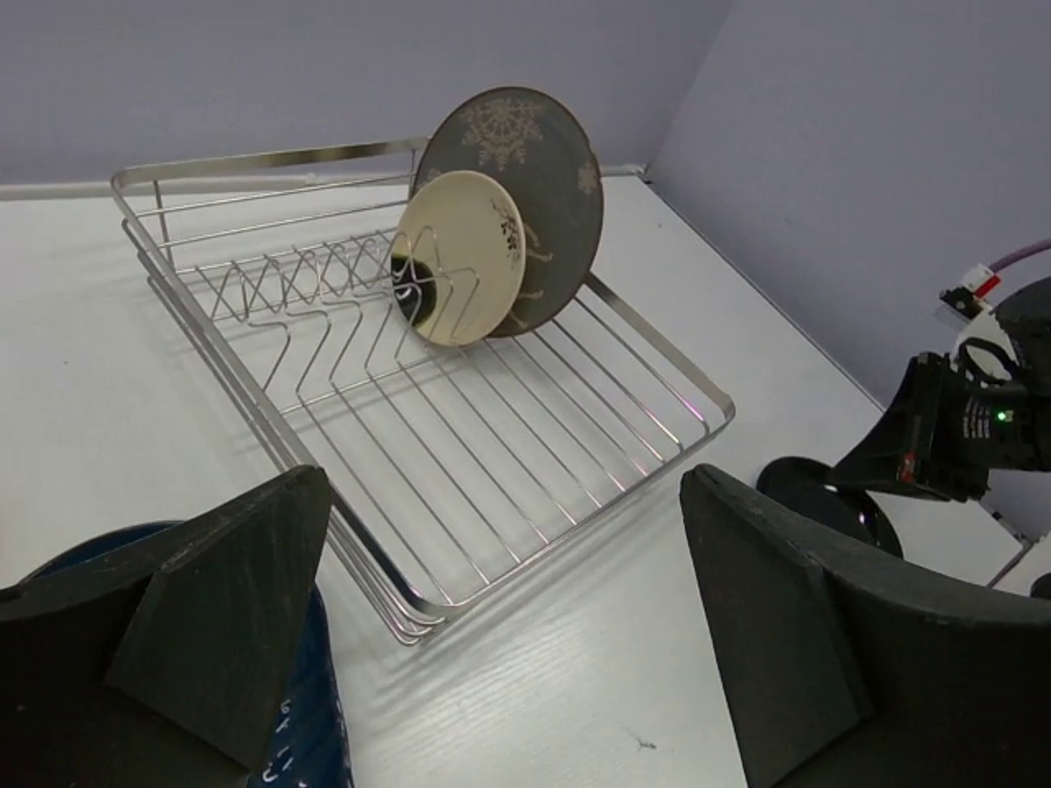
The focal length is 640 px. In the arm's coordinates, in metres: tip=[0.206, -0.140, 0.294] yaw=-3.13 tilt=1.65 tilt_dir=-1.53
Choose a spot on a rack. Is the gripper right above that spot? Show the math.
Rack: at (468, 458)
Where the gripper would land: (358, 785)
Gap right in the image ≈ 0.047 m
Gap up in the image ≈ 0.239 m
Image right, in the arm's axes = (cos(yaw), sin(yaw)) = (cos(-3.13), sin(-3.13)) = (-1.000, -0.012)
Image up, in the arm's axes = (-sin(yaw), cos(yaw)) = (0.012, -1.000)
Move = gap right × image right + gap up × image up = 0.047 × (-1.000, -0.012) + 0.239 × (0.012, -1.000) = (-0.044, -0.240) m
Target = tip + move = (0.206, -0.140) + (-0.044, -0.240) = (0.162, -0.380) m
Length of the move = √((-0.044)² + (-0.240)²) = 0.244 m
Lined up (within 0.02 m)? 0.244 ≥ 0.02, so no
